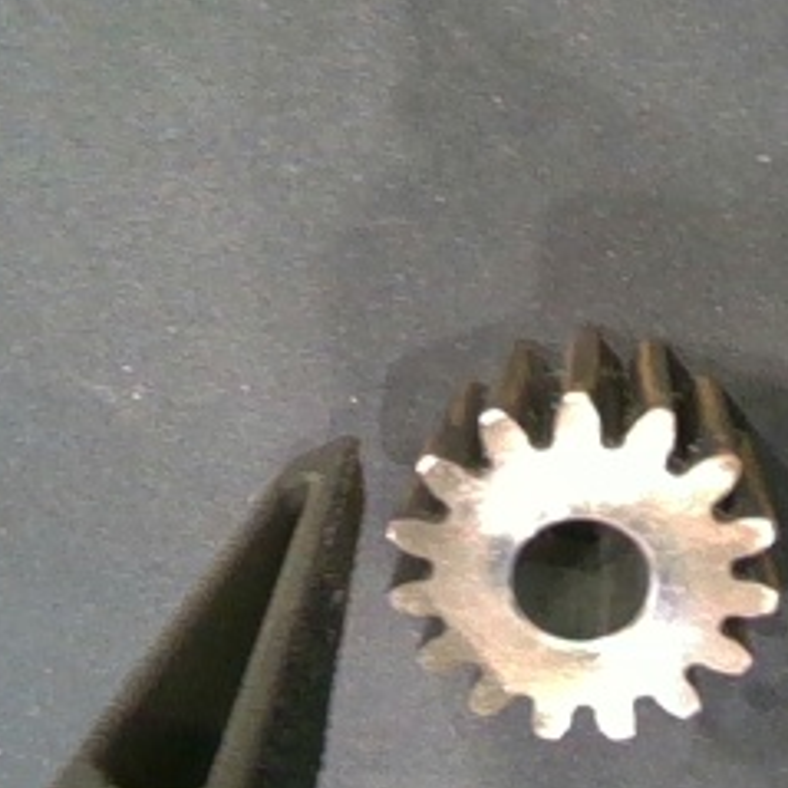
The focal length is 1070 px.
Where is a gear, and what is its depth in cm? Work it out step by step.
Location: (591, 601)
Edges: (397, 544), (772, 526)
Size in the image = √((772 - 397)² + (544 - 526)²) = 375 px
Physical size ≈ 4.0 cm
Depth = focal length × physical size / size in the image = 1070 × 4.0 / 375 = 11.4 cm
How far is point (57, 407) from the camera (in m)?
0.139
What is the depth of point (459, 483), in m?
0.110
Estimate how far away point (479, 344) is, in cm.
13.1
